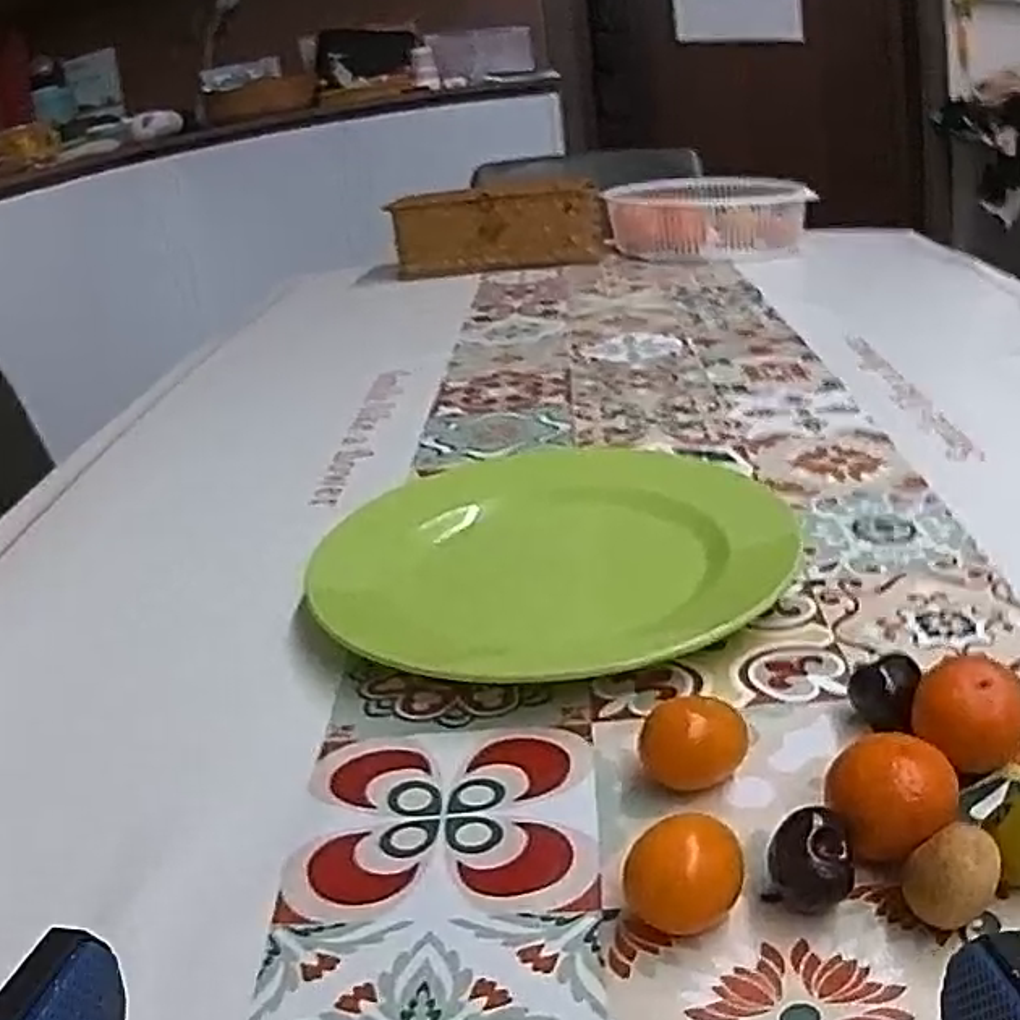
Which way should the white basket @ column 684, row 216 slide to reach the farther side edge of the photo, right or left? left
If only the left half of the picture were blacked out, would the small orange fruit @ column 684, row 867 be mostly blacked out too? no
